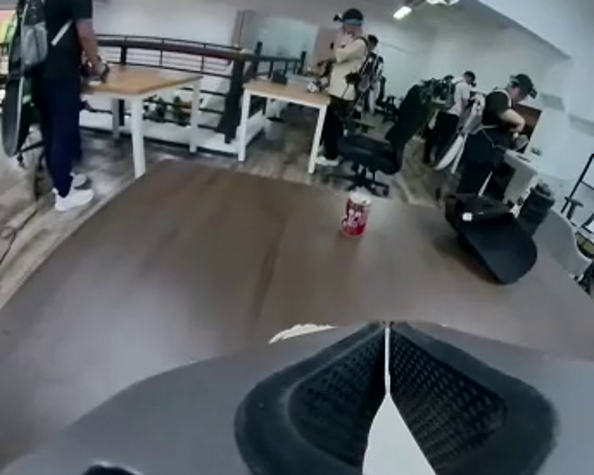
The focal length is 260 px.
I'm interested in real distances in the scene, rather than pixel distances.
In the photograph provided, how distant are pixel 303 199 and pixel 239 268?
0.279 meters

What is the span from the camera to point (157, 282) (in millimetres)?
413

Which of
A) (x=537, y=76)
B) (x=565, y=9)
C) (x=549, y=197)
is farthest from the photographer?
(x=537, y=76)

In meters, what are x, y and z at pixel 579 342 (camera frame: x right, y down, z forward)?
(0.536, 0.253, 0.317)

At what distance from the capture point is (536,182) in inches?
69.30

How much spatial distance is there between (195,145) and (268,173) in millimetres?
802

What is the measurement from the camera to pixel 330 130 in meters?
2.576

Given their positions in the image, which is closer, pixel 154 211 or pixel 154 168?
pixel 154 211

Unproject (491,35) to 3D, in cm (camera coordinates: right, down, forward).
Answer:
(325.1, -364.3, 286.7)

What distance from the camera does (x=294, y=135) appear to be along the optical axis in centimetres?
347.8

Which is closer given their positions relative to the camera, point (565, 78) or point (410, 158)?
point (565, 78)

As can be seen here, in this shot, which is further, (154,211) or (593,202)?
(593,202)

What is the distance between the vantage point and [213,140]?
104.46 inches

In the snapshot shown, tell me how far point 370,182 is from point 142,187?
194.9 cm

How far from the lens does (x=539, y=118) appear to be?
2074 mm

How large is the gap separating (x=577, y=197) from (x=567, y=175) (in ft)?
1.297

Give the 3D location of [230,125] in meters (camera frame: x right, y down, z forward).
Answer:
(-0.709, -1.087, 2.536)

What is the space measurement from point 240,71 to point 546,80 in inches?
138.37

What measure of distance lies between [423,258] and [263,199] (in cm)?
40.0

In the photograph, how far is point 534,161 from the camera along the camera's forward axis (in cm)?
203.4

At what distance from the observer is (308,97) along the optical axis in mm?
2255

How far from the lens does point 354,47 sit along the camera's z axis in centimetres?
193.6

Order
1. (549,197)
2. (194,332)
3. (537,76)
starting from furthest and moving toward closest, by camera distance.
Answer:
(537,76)
(549,197)
(194,332)
